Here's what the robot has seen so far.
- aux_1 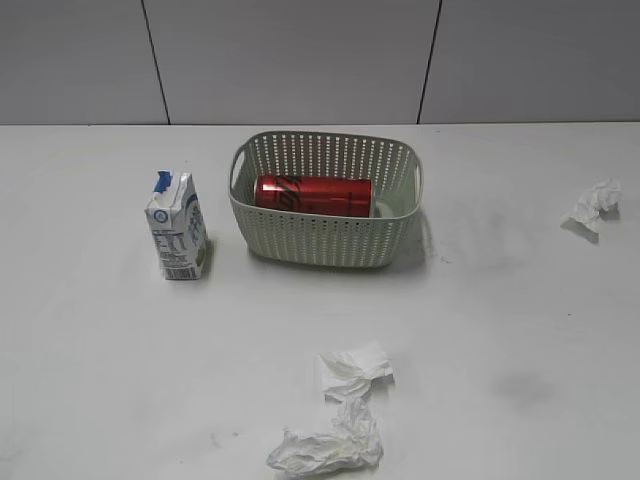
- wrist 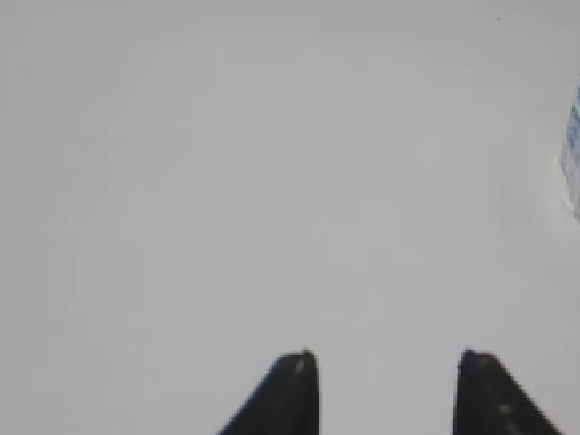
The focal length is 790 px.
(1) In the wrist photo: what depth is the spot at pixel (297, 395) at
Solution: 4.1 inches
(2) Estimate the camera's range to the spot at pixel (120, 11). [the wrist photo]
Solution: 25.5 inches
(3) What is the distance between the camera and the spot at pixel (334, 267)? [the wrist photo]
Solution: 17.3 inches
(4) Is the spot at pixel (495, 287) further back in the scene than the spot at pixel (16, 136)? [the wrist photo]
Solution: no
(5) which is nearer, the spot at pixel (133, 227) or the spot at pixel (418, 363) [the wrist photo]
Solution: the spot at pixel (418, 363)
